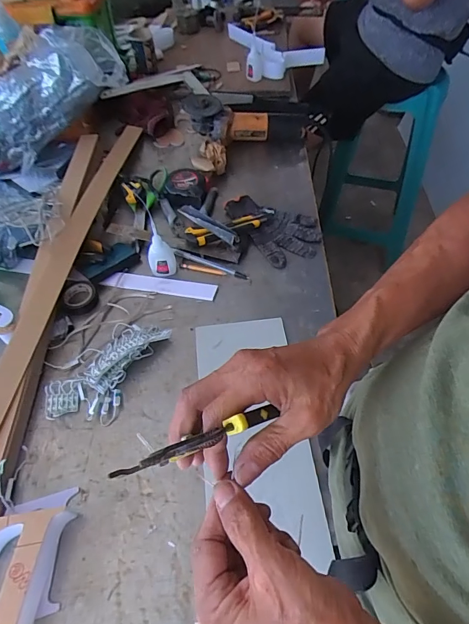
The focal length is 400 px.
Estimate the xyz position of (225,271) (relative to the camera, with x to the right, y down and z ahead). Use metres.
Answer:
(-0.015, -0.070, 0.695)

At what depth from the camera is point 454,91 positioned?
1423 mm

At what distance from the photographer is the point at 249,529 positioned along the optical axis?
9.43 inches

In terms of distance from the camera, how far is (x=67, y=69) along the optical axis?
743 millimetres

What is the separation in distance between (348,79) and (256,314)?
0.826 meters

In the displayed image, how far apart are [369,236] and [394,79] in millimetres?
687

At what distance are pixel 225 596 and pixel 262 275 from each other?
1.679 ft

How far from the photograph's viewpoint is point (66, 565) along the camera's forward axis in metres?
0.447

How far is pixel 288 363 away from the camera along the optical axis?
0.276 meters

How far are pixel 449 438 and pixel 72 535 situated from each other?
430 mm

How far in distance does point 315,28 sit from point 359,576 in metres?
1.664

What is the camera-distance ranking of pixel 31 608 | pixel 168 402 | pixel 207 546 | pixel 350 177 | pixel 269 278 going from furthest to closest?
pixel 350 177 > pixel 269 278 > pixel 168 402 > pixel 31 608 > pixel 207 546

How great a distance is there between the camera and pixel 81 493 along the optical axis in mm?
490

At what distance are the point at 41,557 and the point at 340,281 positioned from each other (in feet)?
4.623

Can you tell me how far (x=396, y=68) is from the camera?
1080mm

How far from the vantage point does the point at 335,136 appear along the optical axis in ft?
4.185

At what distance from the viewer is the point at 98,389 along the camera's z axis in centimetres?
55.7

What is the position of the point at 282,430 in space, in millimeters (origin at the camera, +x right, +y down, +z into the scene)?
(33, 82, 274)

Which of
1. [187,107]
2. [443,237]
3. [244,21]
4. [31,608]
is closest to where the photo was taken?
[443,237]

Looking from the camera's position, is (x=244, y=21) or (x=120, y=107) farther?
(x=244, y=21)

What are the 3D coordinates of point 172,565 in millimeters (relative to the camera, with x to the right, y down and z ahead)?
(-69, 283, 442)

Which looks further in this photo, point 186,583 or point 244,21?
point 244,21

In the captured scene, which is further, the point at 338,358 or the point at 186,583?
the point at 186,583
